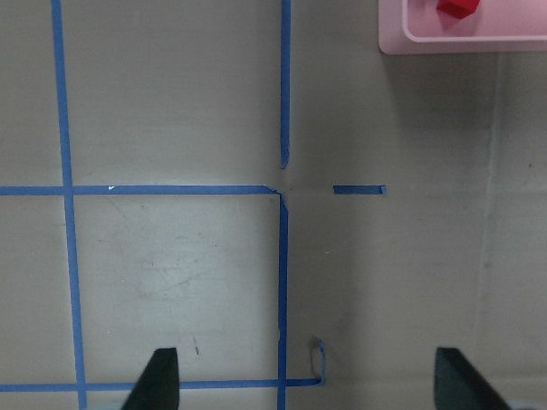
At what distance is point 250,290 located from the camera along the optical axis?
49.5 cm

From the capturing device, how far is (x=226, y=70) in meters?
0.46

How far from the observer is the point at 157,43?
0.45 m

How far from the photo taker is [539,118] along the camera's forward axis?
1.568 feet

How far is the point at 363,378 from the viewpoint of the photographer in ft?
1.70

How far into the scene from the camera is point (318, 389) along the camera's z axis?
1.704 ft

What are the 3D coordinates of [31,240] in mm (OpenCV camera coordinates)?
(-272, 40, 474)

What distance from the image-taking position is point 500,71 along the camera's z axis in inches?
18.43

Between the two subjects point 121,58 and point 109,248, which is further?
point 109,248

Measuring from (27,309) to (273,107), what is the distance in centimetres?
36.5

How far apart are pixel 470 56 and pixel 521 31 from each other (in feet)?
0.20

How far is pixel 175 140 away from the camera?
0.47m

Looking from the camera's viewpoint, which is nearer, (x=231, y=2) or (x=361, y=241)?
(x=231, y=2)

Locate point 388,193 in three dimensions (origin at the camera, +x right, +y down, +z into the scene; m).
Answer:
(0.132, -0.014, 0.484)

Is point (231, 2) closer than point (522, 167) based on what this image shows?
Yes

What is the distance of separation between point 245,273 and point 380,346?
0.620ft

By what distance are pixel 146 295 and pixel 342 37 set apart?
36.6 cm

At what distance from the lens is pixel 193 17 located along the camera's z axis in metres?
0.45

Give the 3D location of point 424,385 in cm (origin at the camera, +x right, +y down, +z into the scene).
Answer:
(18.9, 22.6, 52.4)

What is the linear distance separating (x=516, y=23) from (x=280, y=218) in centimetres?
34.0

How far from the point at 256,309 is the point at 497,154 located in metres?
0.33
